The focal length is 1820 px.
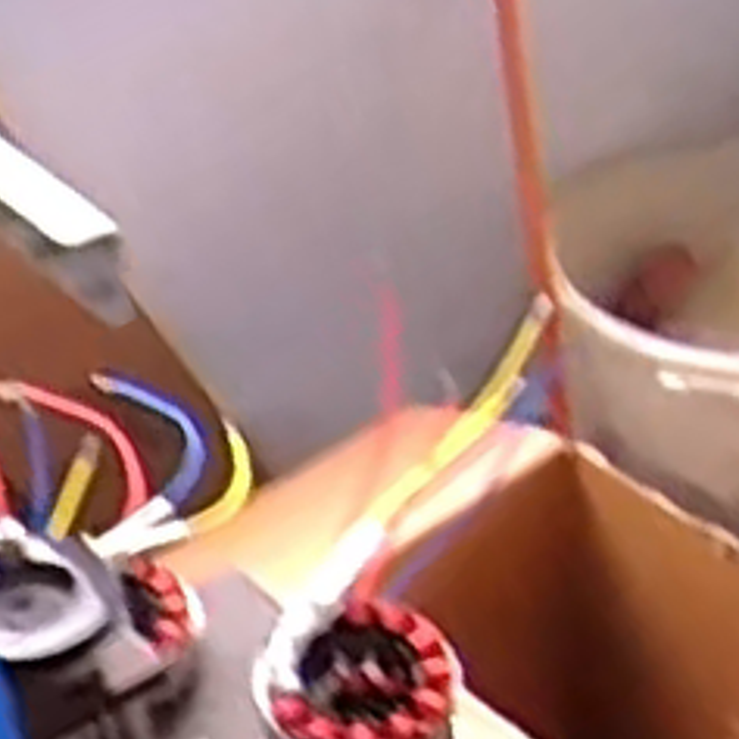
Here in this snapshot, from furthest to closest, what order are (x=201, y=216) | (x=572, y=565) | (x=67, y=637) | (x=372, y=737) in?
(x=201, y=216) → (x=572, y=565) → (x=372, y=737) → (x=67, y=637)

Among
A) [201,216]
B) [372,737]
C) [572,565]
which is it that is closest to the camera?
[372,737]

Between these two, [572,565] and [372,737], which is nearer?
[372,737]

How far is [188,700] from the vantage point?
2.967 ft

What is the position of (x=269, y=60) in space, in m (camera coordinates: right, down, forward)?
(-0.086, -0.270, 1.640)

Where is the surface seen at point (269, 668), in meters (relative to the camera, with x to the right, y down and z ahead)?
(-0.045, 0.134, 0.816)

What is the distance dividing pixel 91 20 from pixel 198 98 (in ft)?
0.393

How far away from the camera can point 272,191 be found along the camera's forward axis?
5.575ft

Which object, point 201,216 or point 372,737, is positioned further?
point 201,216

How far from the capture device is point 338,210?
1738 millimetres

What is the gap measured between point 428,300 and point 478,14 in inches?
10.98

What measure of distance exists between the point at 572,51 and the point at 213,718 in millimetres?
1134

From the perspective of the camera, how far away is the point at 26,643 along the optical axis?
636 mm

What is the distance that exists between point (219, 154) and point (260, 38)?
0.376ft

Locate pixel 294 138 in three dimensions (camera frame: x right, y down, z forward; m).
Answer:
(-0.066, -0.209, 1.688)

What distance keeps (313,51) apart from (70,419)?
2.373 feet

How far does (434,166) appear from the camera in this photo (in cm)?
174.5

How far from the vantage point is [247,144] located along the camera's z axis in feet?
5.483

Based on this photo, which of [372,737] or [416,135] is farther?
[416,135]

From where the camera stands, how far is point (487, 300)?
178.5 centimetres

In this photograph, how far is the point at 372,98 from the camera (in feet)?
5.560

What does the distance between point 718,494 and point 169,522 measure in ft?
2.991

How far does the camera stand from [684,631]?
4.826 feet
